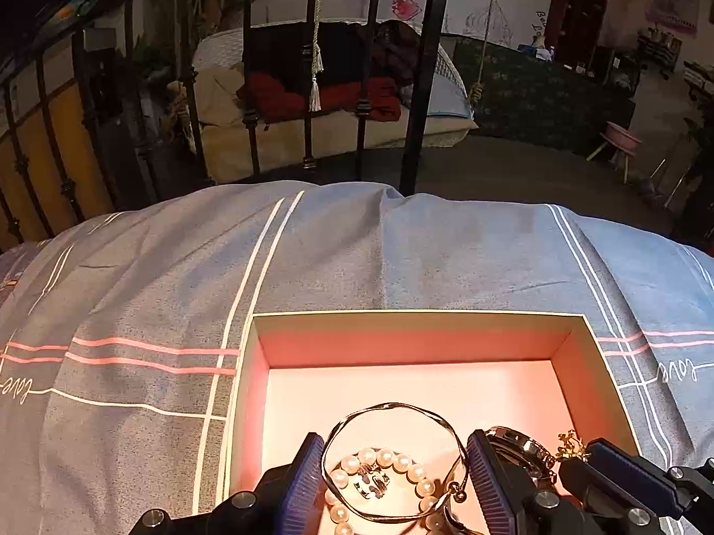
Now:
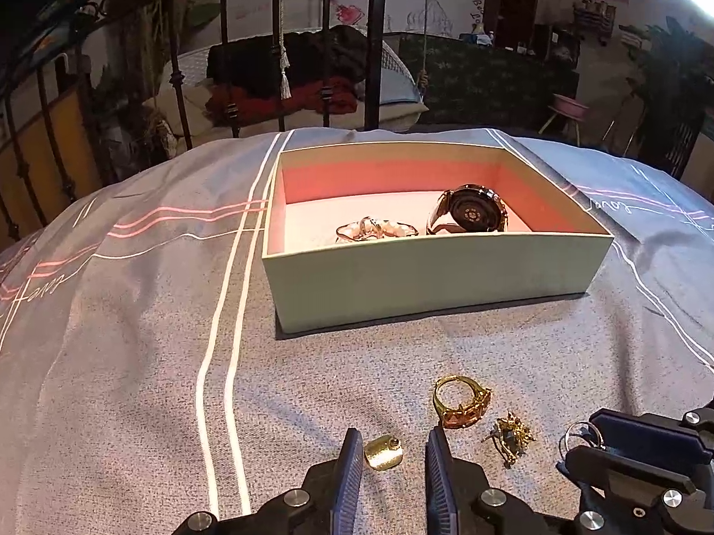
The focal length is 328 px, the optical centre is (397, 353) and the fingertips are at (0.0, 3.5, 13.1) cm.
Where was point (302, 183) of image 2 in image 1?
[287, 350]
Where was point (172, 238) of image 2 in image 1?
[129, 401]
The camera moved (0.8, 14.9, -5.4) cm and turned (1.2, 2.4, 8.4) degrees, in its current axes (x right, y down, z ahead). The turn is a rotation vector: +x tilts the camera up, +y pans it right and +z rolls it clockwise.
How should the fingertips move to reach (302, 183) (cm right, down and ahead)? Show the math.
Match in image 1: (287, 350)
Lens distortion: too large to triangulate
Depth: about 23.1 cm
Right of the camera: about -7.7 cm
Down from the camera: about -13.7 cm
Offset = (right, down, depth) - fingertips = (-7.7, -13.7, 23.1) - (0.0, 3.5, 13.1) = (-7.7, -17.2, 10.0) cm
Between the fingers? no
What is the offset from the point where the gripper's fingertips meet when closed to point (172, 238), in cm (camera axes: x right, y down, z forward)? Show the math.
Match in image 1: (129, 401)
Lens distortion: too large to triangulate
Depth: about 20.1 cm
Right of the camera: about -17.7 cm
Down from the camera: about -9.1 cm
Offset = (right, down, depth) - fingertips = (-17.7, -9.1, 20.1) - (0.0, 3.5, 13.1) = (-17.7, -12.6, 7.0) cm
Between the fingers? no
